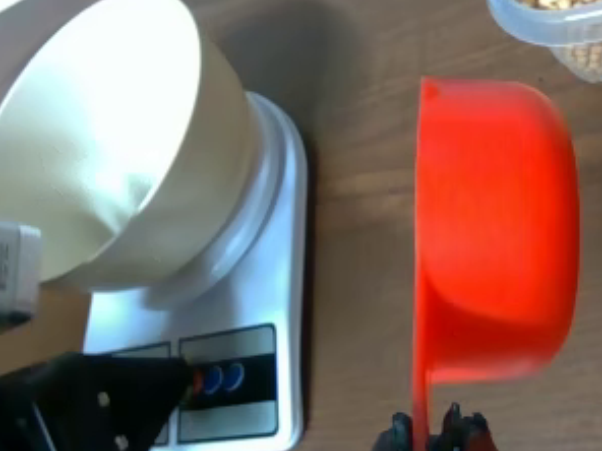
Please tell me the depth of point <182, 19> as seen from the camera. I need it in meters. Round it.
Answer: 0.35m
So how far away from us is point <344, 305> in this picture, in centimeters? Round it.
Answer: 34cm
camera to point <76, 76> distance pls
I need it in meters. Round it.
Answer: 0.41m
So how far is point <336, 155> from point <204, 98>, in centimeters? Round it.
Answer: 10cm
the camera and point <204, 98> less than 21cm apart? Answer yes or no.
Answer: No
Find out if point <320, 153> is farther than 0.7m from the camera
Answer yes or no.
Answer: No
